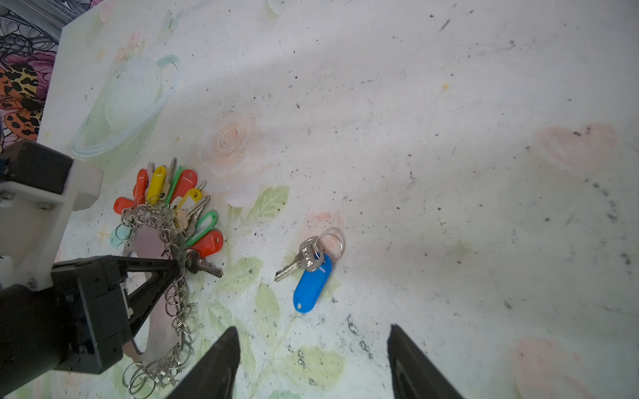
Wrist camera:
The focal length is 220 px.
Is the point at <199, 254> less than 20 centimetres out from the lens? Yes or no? No
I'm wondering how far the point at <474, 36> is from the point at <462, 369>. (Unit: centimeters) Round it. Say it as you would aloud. Twenty-two centimetres
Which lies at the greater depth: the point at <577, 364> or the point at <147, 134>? The point at <147, 134>
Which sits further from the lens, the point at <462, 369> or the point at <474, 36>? The point at <474, 36>
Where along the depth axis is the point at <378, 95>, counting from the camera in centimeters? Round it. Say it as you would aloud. Nineteen centimetres
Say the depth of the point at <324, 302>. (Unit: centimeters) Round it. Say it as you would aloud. Eighteen centimetres
